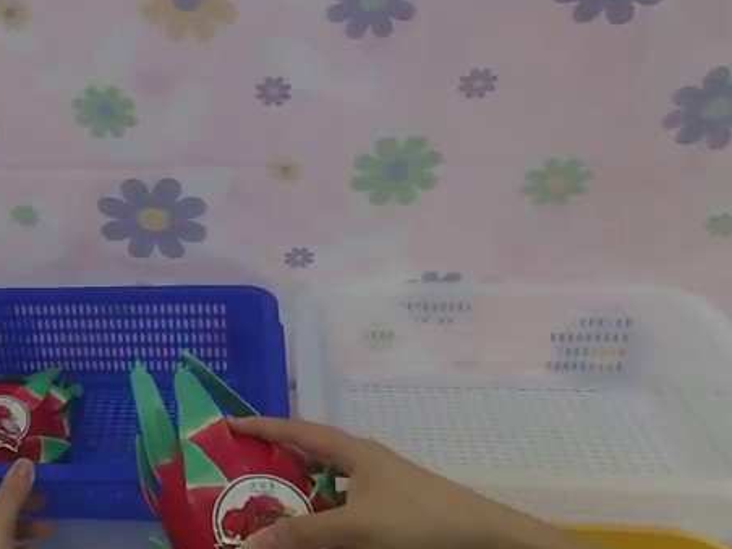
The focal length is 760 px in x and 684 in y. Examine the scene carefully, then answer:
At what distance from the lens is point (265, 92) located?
23.58 inches

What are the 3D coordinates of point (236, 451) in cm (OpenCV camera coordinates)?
(-7.2, 11.3, 43.3)

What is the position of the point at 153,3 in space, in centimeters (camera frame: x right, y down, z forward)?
(-15.0, -21.9, 53.6)

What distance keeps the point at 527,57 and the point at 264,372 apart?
328mm

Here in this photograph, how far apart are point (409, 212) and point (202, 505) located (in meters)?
0.373

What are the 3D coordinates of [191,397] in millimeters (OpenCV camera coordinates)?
(-110, 89, 483)

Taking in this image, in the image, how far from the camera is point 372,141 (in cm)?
64.7

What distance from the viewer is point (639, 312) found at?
0.779 metres

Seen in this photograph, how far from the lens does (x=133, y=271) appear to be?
705 mm

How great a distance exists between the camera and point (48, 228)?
0.657m

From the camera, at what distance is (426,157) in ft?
2.188

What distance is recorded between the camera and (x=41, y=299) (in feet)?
2.359

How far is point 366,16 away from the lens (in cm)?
57.9

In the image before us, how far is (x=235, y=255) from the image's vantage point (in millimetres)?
707
